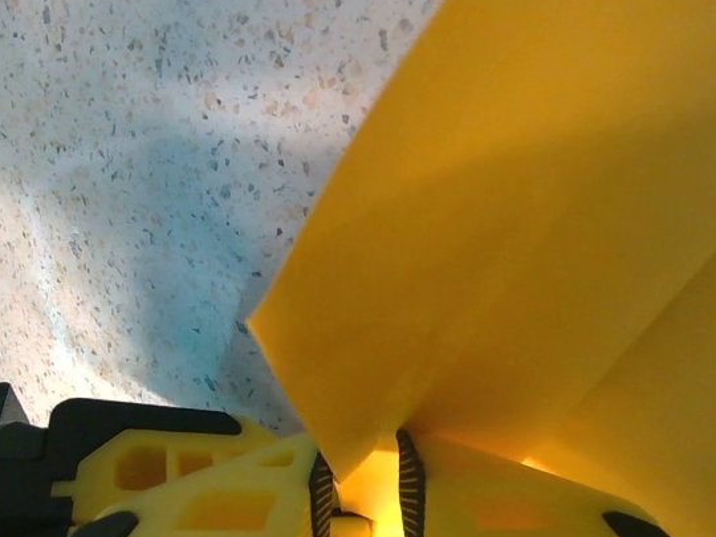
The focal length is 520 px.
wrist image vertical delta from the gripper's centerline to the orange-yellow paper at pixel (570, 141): Up: 2in
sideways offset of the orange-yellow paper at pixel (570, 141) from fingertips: Right: 1in
